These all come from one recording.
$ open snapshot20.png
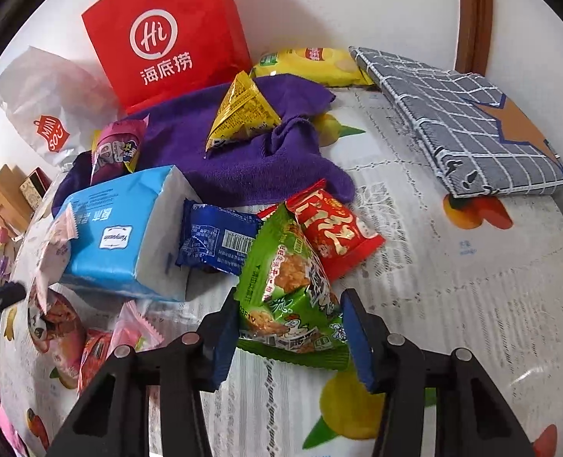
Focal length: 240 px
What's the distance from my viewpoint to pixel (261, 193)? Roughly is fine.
The camera is 182 mm from pixel (261, 193).
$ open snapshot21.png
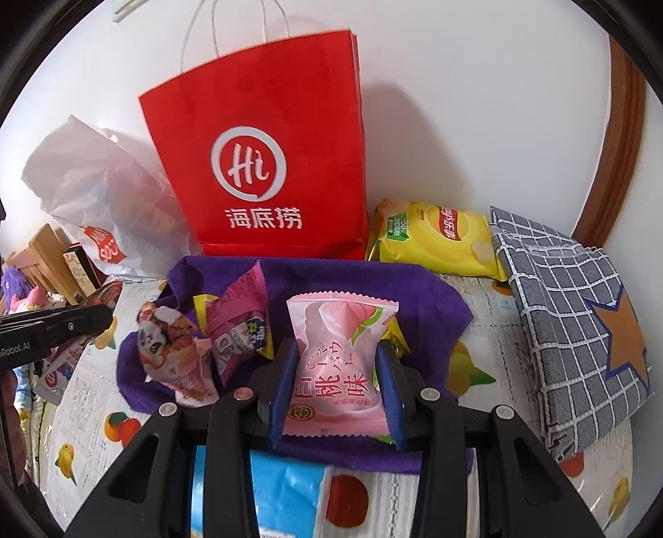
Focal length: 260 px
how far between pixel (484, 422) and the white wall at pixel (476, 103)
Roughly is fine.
Around 370 mm.
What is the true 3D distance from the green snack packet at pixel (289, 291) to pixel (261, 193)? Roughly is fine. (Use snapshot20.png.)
~108 mm
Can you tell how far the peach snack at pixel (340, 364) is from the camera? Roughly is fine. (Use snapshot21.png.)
Roughly 103 mm from the viewpoint.
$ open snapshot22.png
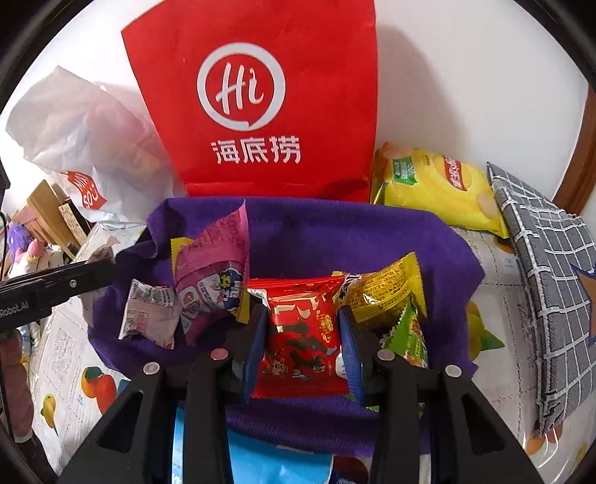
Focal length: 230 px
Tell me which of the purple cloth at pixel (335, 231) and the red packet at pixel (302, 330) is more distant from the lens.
The farther one is the purple cloth.
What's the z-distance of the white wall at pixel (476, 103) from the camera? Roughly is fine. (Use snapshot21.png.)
Around 246 mm.
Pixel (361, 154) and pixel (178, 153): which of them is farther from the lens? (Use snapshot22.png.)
Pixel (178, 153), by depth.
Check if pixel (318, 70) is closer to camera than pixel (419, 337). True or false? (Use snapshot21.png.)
True
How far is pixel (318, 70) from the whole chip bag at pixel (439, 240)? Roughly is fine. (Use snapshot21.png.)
Just about 235 mm.
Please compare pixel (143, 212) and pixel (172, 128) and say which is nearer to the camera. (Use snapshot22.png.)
Pixel (172, 128), by the look of it.
